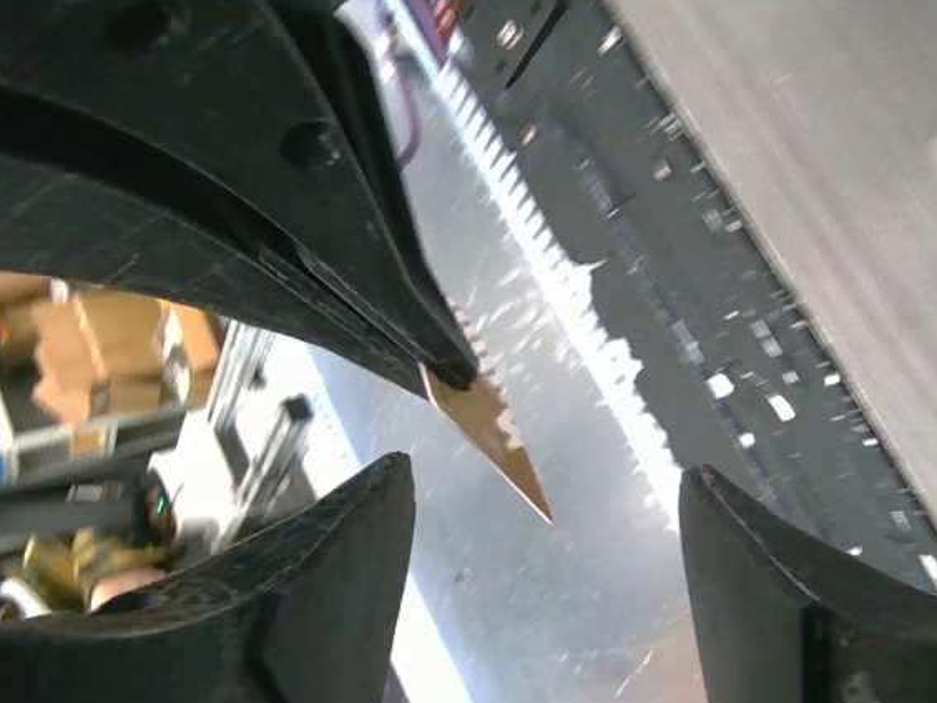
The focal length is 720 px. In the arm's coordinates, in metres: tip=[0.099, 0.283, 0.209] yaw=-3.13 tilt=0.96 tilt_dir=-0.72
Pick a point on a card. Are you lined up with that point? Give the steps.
Card: pixel (497, 437)
Spot straight below the gripper: (920, 326)
Offset right in the image ≈ -0.023 m
Offset up in the image ≈ -0.002 m
Image right, in the arm's axes = (cos(yaw), sin(yaw)) = (cos(-3.13), sin(-3.13)) = (-1.000, -0.012)
Image up, in the arm's axes = (-sin(yaw), cos(yaw)) = (0.012, -1.000)
Move = offset right × image right + offset up × image up = -0.023 × (-1.000, -0.012) + (-0.002) × (0.012, -1.000) = (0.023, 0.002) m
Goal = tip + move = (0.099, 0.283) + (0.023, 0.002) = (0.122, 0.285) m
Length of the move = √(0.023² + 0.002²) = 0.023 m
Lined up (within 0.02 m)? 0.023 ≥ 0.02, so no
